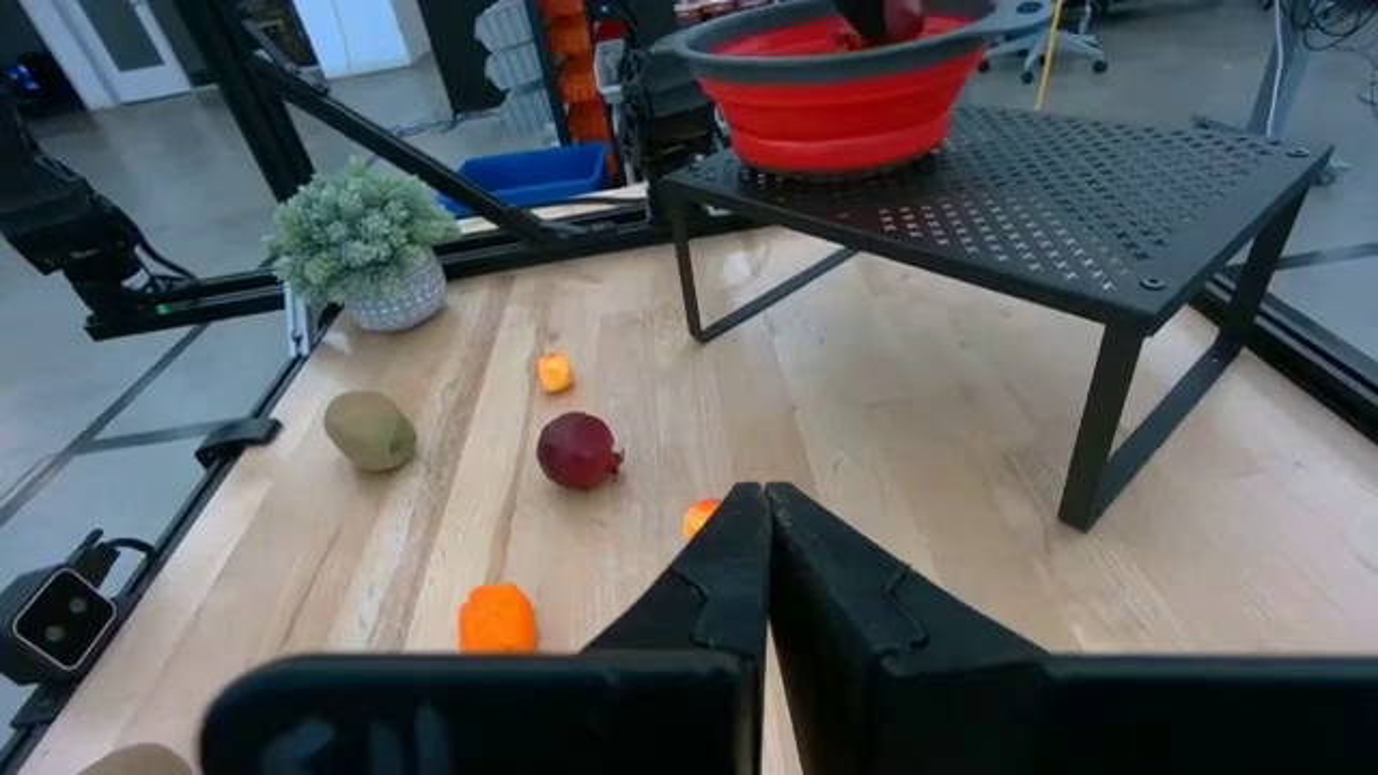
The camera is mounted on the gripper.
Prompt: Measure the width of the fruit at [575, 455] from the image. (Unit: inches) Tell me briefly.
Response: That'd be about 1.8 inches.

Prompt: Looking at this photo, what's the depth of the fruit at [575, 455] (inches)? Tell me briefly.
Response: I'd estimate 16.7 inches.

